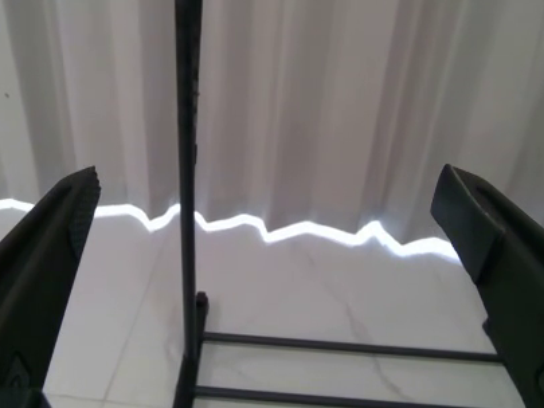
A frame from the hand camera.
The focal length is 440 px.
**Tell me how far into the scene point (296, 27) sits, measured from the camera. In centimeters, please. A rough figure will do.**
112 cm

**Say the depth of point (319, 261). In centimeters, please. A rough figure will do.**
130 cm

**i need the depth for point (306, 43)
In centimeters, please. A rough figure will do.**
114 cm

